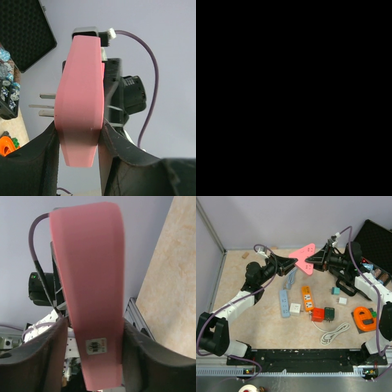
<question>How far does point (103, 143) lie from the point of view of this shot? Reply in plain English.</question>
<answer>Looking through the camera, point (103, 143) is about 0.105 meters away.</answer>
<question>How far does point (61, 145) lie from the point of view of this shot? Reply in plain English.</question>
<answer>Looking through the camera, point (61, 145) is about 0.132 meters away.</answer>
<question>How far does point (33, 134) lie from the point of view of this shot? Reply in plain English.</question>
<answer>Looking through the camera, point (33, 134) is about 0.830 meters away.</answer>
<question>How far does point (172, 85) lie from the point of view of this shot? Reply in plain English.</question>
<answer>Looking through the camera, point (172, 85) is about 0.813 meters away.</answer>
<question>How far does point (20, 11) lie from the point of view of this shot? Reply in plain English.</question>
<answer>Looking through the camera, point (20, 11) is about 0.585 meters away.</answer>
